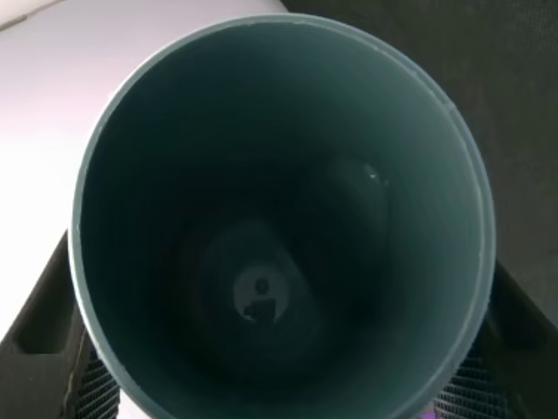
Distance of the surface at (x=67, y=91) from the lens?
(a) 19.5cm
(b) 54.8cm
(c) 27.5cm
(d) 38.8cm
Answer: d
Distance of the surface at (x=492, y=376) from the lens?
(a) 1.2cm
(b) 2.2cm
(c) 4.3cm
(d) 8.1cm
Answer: d
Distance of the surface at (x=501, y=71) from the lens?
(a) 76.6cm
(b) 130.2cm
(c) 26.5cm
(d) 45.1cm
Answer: c
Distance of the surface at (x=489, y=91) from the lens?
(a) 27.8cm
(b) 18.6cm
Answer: a
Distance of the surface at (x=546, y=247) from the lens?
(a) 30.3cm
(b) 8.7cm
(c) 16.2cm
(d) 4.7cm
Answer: a
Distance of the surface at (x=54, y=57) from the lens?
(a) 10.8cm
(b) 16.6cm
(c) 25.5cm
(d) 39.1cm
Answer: d
